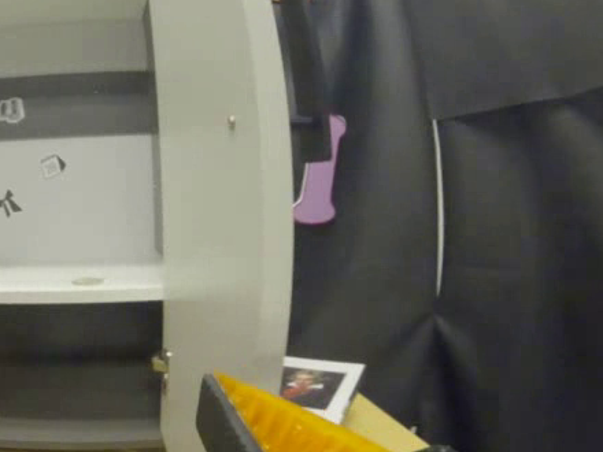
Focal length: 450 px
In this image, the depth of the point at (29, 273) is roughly 46.5 centimeters.
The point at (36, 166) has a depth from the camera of 58.2 centimeters.
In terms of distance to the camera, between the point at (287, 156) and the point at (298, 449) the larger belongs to the point at (287, 156).
